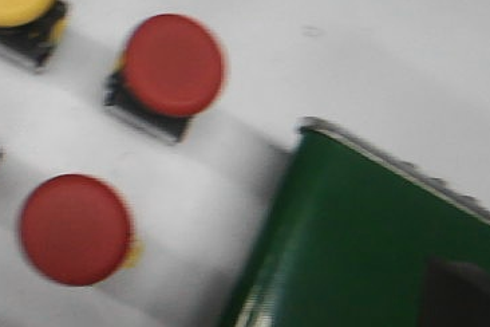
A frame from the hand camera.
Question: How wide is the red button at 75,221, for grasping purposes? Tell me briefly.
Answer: Best guess: 0.036 m.

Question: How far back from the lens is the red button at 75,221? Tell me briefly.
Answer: 0.219 m or so.

